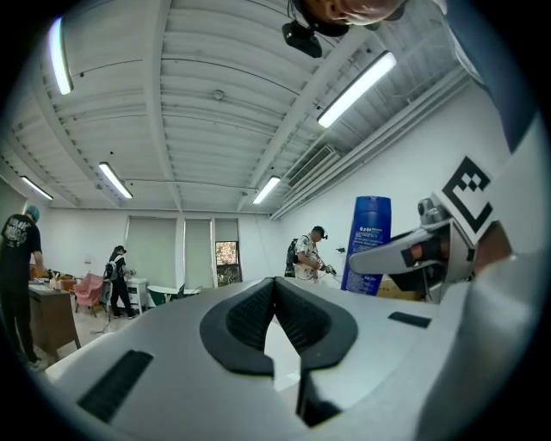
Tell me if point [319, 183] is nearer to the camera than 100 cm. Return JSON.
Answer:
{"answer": false}
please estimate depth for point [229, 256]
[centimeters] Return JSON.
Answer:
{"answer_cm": 373.4}
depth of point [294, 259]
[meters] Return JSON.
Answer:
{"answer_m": 1.922}
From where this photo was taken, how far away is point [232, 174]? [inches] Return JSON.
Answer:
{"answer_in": 97.8}
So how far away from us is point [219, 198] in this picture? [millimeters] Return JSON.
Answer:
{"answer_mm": 3360}
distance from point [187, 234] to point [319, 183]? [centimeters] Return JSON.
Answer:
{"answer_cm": 374.9}
